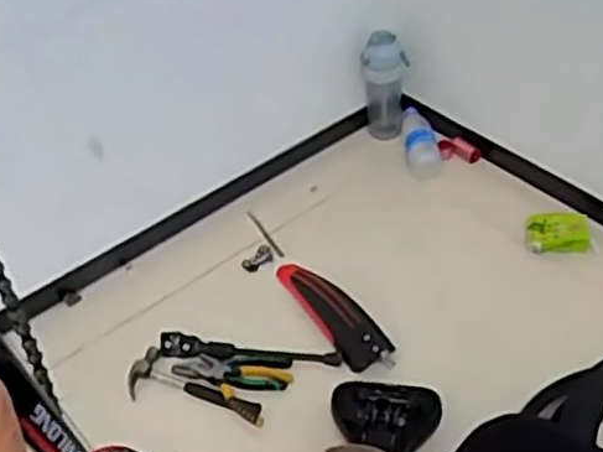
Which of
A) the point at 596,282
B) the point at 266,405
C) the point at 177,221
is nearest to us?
the point at 266,405

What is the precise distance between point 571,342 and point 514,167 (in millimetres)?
403

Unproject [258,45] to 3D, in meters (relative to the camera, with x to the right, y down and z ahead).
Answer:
(-0.088, -0.367, 1.662)

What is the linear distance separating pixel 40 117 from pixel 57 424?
3.412 ft

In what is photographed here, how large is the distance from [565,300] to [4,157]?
984 mm

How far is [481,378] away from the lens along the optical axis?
4.363 feet

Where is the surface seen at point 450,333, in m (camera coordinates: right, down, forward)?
(0.257, 0.187, 1.401)

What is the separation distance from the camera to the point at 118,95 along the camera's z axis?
4.738 feet

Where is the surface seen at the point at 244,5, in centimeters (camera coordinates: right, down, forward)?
(-11.2, -43.3, 161.0)

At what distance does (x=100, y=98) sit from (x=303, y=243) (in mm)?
443

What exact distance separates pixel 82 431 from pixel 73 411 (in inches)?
1.41

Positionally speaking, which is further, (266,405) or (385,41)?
(385,41)

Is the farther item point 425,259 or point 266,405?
point 425,259

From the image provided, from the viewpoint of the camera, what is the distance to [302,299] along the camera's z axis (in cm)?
140.9

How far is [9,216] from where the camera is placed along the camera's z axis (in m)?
1.406

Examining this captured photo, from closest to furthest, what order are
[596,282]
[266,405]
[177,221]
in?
[266,405] < [596,282] < [177,221]

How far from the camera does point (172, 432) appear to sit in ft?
4.229

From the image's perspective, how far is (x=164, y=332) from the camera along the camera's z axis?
1.353 meters

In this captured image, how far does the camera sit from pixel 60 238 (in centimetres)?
147.3

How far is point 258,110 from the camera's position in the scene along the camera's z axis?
5.476 ft

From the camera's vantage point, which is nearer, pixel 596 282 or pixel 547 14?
pixel 596 282

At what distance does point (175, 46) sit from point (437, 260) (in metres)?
0.624

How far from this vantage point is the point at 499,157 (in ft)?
5.465
